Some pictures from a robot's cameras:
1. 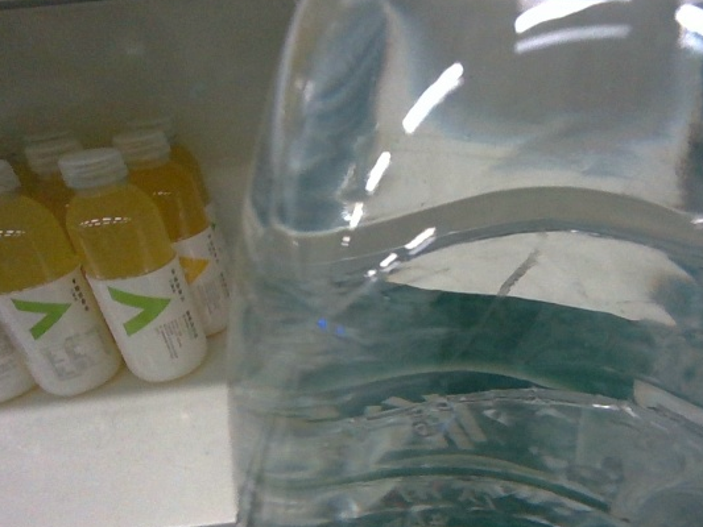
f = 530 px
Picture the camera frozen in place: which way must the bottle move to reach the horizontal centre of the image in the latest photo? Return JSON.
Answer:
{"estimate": "right"}
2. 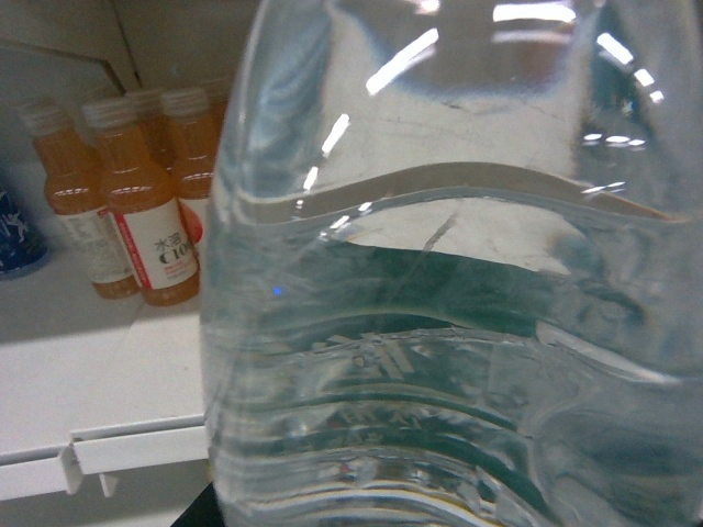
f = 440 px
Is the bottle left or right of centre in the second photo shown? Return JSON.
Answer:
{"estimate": "left"}
